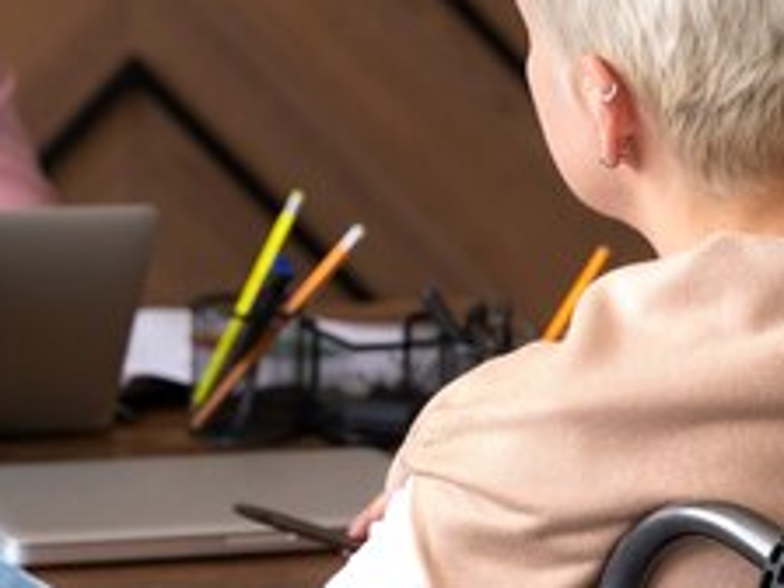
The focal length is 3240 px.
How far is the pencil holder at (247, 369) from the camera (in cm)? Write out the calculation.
Opposite edges: (299, 298), (190, 431)
Real size parallel to the image plane: about 13.3 cm
Size in pixels = sqrt((299 - 190)^2 + (431 - 298)^2) = 172 px
Depth = focal length * real size / size in pixels = 3240 * 13.3 / 172 = 250.5 cm
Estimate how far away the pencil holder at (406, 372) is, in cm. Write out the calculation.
Opposite edges: (298, 383), (515, 341)
Real size parallel to the image plane: about 17.5 cm
Size in pixels = sqrt((515 - 298)^2 + (383 - 341)^2) = 221 px
Depth = focal length * real size / size in pixels = 3240 * 17.5 / 221 = 256.6 cm
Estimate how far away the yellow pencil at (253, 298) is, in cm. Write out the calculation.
Opposite edges: (299, 190), (198, 410)
Real size parallel to the image plane: about 18.7 cm
Size in pixels = sqrt((299 - 198)^2 + (410 - 190)^2) = 242 px
Depth = focal length * real size / size in pixels = 3240 * 18.7 / 242 = 250.4 cm
